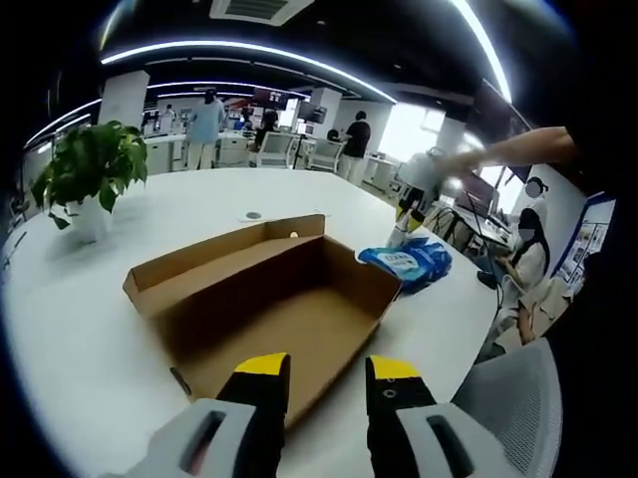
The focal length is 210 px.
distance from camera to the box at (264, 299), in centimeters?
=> 30.4 cm
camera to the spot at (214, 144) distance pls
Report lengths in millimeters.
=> 2075 mm
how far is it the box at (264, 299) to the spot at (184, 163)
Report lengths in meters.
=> 3.099 m
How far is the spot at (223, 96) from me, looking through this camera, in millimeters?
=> 3935 mm
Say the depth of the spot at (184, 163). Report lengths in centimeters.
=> 224.8 cm
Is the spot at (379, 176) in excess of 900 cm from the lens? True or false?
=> false
